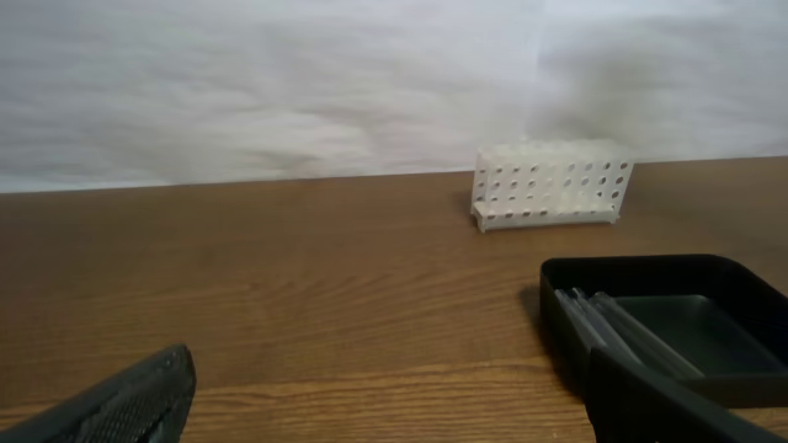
the white rack at [546, 182] distance from viewpoint	46.4 centimetres
the white rack at [546, 182] width, estimated	9.9 centimetres
length (the white rack at [546, 182])	18.2 centimetres
